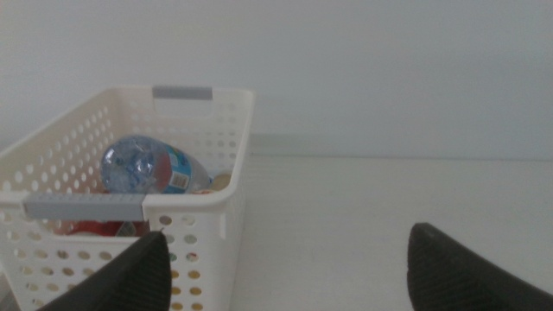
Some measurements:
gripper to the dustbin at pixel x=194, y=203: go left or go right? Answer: Left.
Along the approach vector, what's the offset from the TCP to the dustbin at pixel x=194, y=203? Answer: 12.3 cm.
